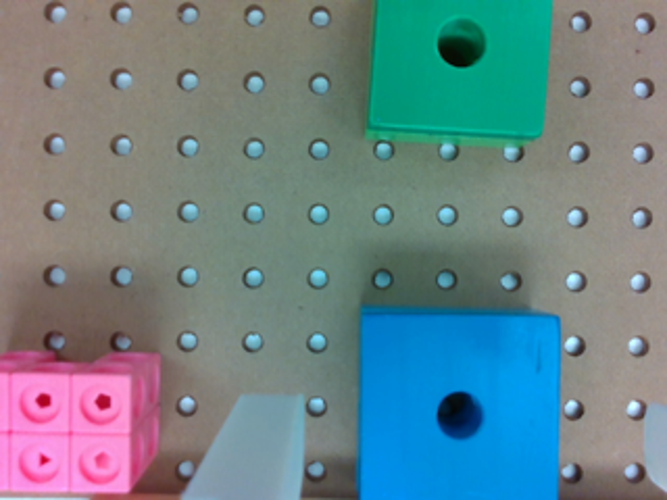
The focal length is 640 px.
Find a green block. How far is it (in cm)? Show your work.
Location: (459, 71)
Opposite edges: (372, 65), (547, 74)
Size in pixels = sqrt((547 - 372)**2 + (74 - 65)**2) = 175 px
Physical size ~ 6.0 cm
Depth = focal length * physical size / size in pixels = 640 * 6.0 / 175 = 21.9 cm
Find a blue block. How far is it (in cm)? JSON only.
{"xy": [459, 405], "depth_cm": 24.9}
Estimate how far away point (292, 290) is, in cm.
25.0
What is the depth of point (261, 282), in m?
0.251
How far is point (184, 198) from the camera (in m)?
0.248
